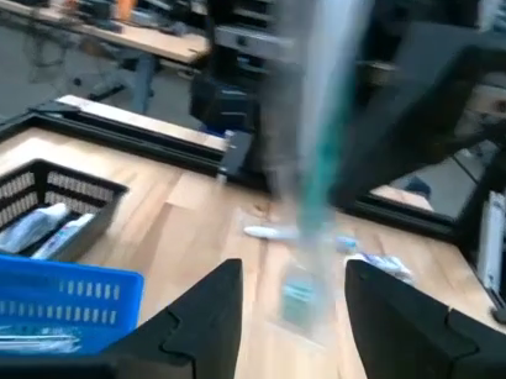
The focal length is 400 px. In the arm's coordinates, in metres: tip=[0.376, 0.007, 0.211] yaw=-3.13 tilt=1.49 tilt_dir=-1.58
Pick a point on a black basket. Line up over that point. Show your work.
Black basket: pixel (41, 184)
Spot straight below the gripper: below the image
Gap right in the image: about -0.220 m
Gap up in the image: about 0.324 m
Image right, in the arm's axes = (cos(yaw), sin(yaw)) = (cos(-3.13), sin(-3.13)) = (-1.000, -0.012)
Image up, in the arm's axes = (-sin(yaw), cos(yaw)) = (0.012, -1.000)
Move = gap right * image right + gap up * image up = -0.220 * (-1.000, -0.012) + 0.324 * (0.012, -1.000) = (0.224, -0.321) m
New position = tip + move = (0.376, 0.007) + (0.224, -0.321) = (0.600, -0.314) m
Length of the move = sqrt(0.224^2 + (-0.321)^2) = 0.391 m
Already lined up (within 0.02 m)? 0.391 >= 0.02, so no
